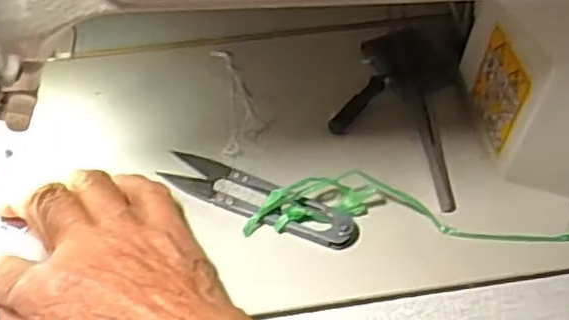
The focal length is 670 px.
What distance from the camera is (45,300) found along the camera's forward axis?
241 millimetres

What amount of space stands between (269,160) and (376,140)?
0.058m

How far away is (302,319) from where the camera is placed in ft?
0.963

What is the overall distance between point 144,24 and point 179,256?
182 mm

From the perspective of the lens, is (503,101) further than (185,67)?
No

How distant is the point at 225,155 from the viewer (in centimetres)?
34.5

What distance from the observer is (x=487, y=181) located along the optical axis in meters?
0.340

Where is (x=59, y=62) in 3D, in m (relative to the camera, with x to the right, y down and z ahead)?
(-0.128, -0.056, 0.379)

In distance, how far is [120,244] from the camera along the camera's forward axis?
0.264 m

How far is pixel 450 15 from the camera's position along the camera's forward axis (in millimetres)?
399

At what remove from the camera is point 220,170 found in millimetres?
339

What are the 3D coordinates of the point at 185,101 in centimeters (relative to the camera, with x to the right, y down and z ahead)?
(-5.4, -3.2, 36.7)

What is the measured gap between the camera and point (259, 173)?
13.43 inches

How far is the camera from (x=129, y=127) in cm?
35.1

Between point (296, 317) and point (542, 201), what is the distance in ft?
0.460

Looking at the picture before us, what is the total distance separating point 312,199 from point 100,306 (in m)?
0.123

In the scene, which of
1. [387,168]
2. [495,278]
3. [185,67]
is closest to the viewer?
[495,278]

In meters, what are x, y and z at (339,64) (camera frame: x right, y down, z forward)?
(0.031, -0.055, 0.386)

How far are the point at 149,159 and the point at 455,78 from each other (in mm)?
176

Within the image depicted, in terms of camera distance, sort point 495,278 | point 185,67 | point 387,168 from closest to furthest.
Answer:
1. point 495,278
2. point 387,168
3. point 185,67

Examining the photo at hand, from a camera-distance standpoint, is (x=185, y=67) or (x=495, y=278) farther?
(x=185, y=67)
